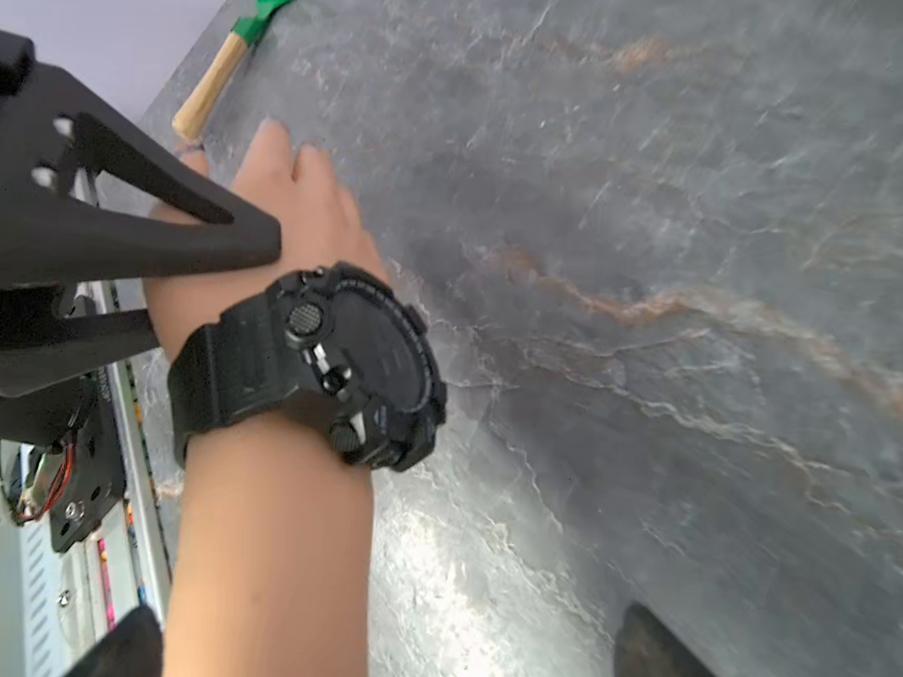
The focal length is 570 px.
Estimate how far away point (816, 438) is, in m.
0.168
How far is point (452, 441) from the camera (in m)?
0.238
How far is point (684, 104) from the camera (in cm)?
22.7
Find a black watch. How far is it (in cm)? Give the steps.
Position in the image: (318, 349)
Endpoints: (174, 362), (438, 368)
Apparent size = sqrt((438 - 174)**2 + (368 - 362)**2) = 264 px
Real size ~ 7.3 cm
Distance from the camera = focal length * real size / apparent size = 570 * 7.3 / 264 = 15.8 cm
